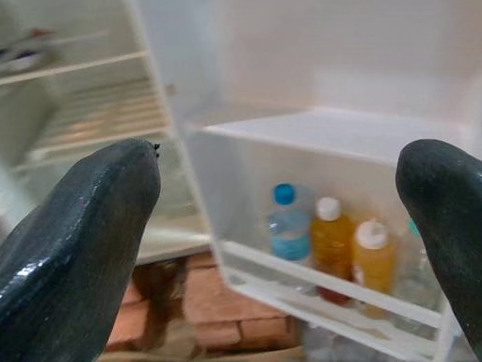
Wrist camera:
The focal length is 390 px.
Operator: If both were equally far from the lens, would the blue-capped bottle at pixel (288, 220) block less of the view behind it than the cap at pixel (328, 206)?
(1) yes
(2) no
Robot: 2
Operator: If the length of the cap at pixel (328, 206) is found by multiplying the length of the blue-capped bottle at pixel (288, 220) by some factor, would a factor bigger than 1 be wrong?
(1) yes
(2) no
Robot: 1
